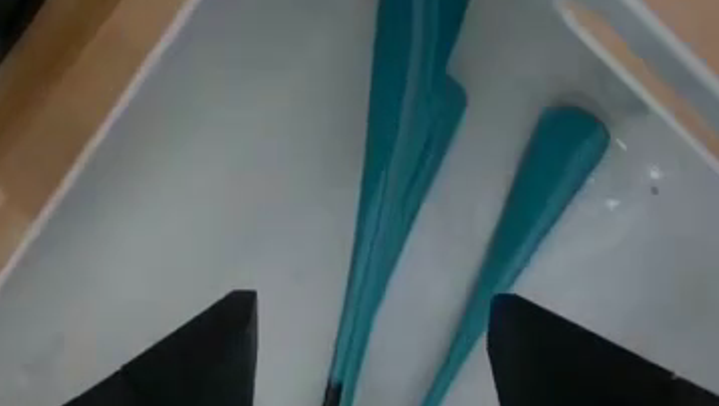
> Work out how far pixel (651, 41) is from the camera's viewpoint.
~0.15 m
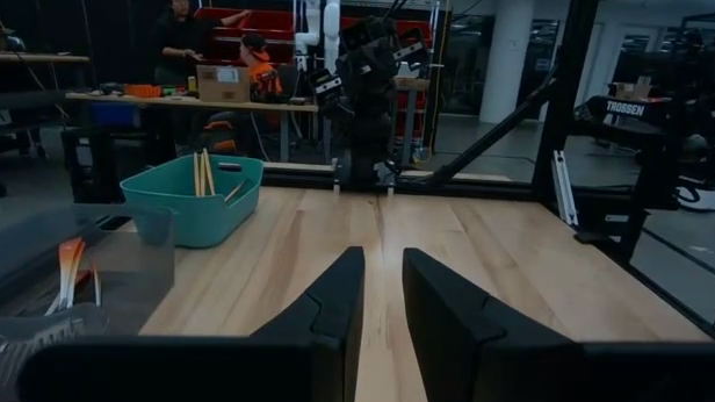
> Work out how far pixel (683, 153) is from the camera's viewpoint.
~0.73 m
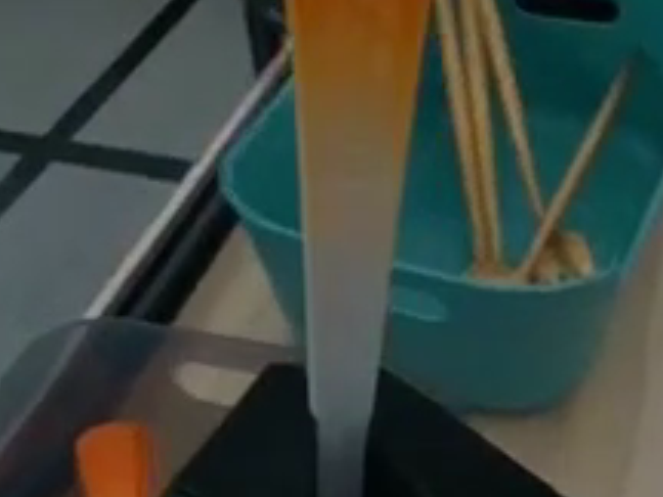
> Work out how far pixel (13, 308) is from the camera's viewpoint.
~1.67 m
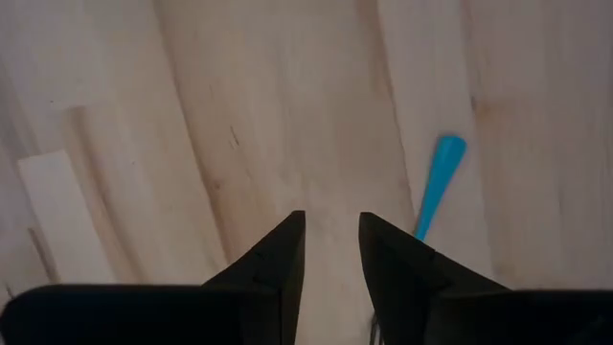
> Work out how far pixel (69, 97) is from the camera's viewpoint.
~0.21 m
